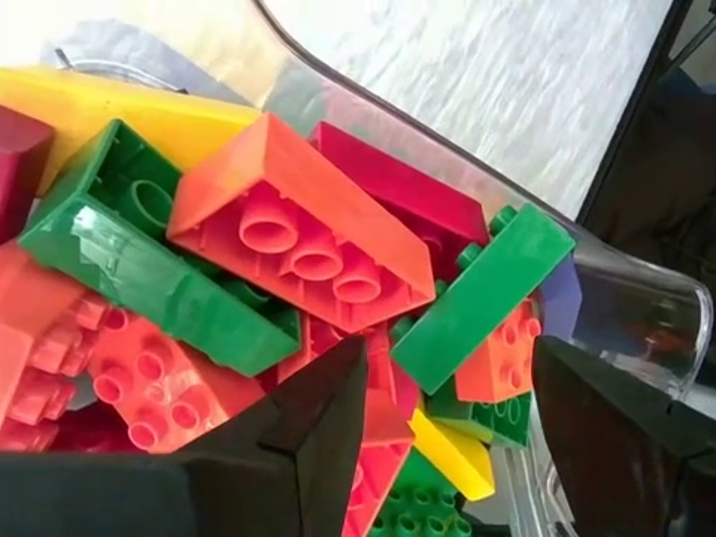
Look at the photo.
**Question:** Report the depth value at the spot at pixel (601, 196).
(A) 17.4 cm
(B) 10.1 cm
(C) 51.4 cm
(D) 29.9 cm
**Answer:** D

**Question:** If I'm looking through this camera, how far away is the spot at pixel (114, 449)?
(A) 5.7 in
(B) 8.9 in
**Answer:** A

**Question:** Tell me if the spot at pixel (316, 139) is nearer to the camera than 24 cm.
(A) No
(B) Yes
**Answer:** B

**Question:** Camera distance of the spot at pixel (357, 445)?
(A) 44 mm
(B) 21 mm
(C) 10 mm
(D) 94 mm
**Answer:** D

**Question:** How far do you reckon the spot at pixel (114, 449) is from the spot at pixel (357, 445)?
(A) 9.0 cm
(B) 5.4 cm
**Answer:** A

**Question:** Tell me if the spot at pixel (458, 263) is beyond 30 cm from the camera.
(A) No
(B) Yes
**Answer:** A

